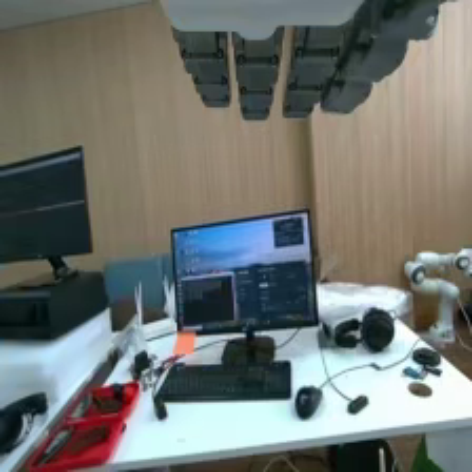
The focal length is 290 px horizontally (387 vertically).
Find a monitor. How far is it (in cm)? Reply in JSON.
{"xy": [249, 277], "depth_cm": 110.3}
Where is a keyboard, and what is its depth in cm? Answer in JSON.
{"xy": [272, 380], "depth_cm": 94.0}
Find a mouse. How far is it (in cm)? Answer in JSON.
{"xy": [308, 399], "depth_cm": 80.7}
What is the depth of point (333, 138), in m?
2.56
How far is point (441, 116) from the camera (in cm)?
258.7
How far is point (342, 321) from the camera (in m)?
1.16
